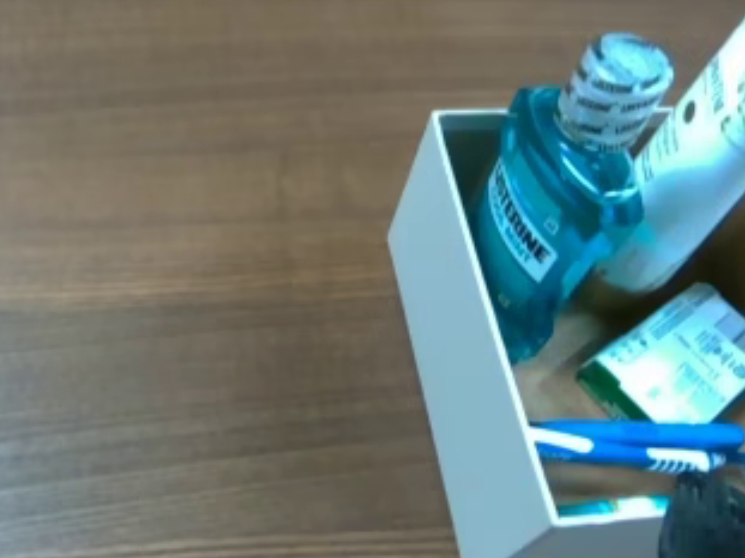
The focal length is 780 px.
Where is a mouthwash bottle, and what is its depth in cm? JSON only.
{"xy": [556, 211], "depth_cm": 30.5}
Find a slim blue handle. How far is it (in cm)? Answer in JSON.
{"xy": [710, 437], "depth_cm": 33.7}
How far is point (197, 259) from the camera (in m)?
0.413
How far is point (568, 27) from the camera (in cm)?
56.0
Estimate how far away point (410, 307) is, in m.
0.392
